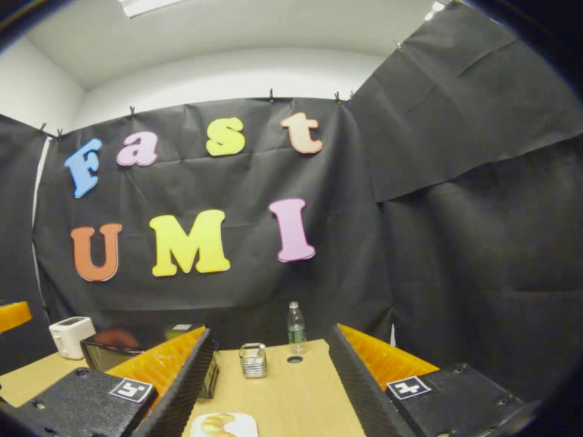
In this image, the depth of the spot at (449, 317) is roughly 670 mm.
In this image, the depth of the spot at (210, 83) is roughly 1528 mm.
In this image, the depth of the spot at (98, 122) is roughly 1128 mm.
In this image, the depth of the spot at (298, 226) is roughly 1069 mm.
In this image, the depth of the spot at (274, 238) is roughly 1053 mm.
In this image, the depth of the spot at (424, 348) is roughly 734 mm.
